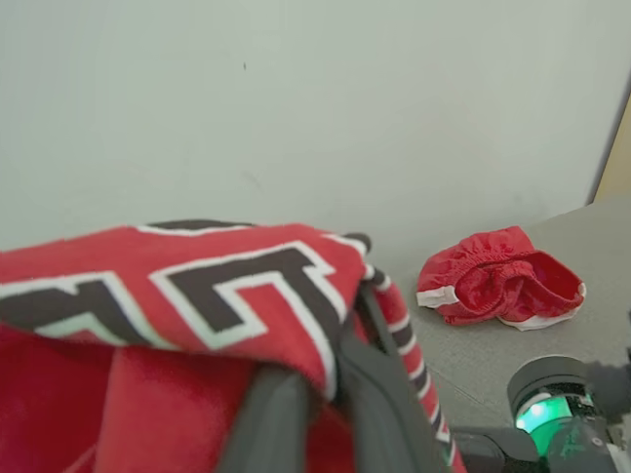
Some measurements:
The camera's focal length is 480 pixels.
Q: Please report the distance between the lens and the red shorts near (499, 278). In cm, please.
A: 53.9 cm
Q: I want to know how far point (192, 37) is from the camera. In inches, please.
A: 23.3 in
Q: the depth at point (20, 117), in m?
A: 0.504 m
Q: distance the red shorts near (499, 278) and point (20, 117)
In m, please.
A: 0.556 m
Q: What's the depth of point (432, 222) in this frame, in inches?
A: 43.1 in
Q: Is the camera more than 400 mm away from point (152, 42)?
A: yes
